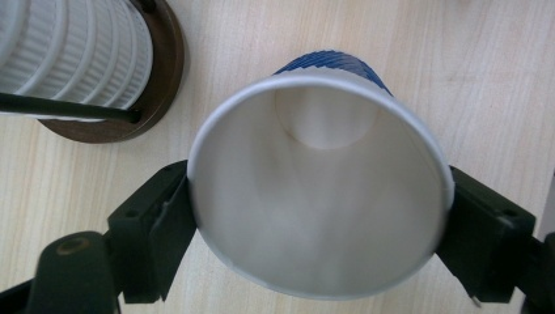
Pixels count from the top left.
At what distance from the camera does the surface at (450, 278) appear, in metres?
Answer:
0.173 metres.
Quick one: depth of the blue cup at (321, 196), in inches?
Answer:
4.6 inches.
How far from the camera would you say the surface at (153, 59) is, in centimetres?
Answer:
16.4 centimetres.
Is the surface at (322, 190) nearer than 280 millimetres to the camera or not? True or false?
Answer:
True.
